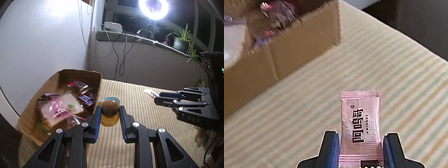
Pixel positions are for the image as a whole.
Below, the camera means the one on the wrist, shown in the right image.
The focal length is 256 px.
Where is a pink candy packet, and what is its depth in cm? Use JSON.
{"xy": [359, 130], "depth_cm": 12.8}
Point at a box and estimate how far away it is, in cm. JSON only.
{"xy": [294, 46], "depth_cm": 25.6}
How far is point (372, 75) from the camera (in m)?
0.278
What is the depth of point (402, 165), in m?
0.091
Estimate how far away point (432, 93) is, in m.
0.259
